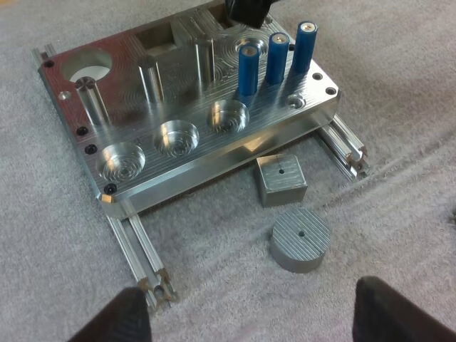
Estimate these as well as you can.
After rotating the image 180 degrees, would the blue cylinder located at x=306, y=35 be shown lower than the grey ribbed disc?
yes

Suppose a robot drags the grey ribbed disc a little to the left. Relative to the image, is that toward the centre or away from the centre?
toward the centre

